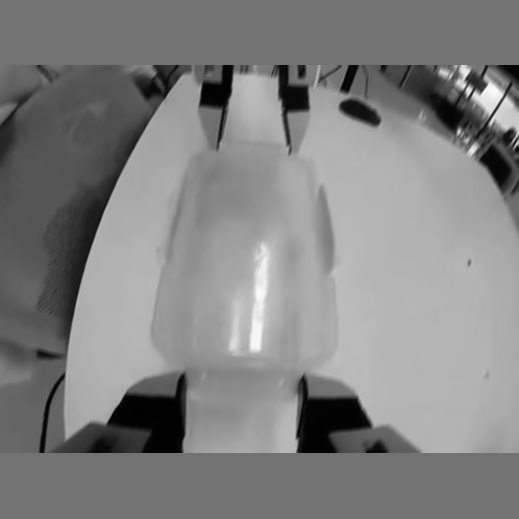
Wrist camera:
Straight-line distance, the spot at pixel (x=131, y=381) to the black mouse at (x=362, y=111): 62.5cm.
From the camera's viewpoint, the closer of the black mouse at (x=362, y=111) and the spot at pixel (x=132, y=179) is the spot at pixel (x=132, y=179).
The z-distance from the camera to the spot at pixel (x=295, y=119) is 17.2cm.
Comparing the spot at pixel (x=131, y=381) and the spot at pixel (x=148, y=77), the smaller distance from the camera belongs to the spot at pixel (x=131, y=381).
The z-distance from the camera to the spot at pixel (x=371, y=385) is 20.7cm.
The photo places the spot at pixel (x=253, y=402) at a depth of 11.0cm.
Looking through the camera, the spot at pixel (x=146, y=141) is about 30.9cm away.
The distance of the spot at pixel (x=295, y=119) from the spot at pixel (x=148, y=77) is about 78.1cm.
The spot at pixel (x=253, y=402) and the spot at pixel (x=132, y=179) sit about 29.9cm from each other.
